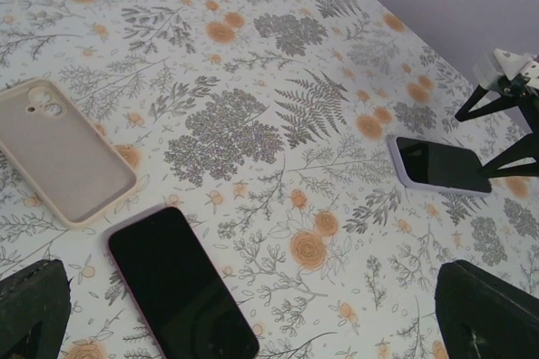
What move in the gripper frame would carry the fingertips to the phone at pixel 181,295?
left: 5.7 cm, down: 17.9 cm, forward: 16.5 cm
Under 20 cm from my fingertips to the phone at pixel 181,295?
no
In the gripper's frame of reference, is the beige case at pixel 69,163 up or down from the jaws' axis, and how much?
down: 9.7 cm
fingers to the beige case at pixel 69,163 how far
30.6 cm
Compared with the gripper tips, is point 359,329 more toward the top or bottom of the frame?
bottom
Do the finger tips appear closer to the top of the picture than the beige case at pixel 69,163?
no
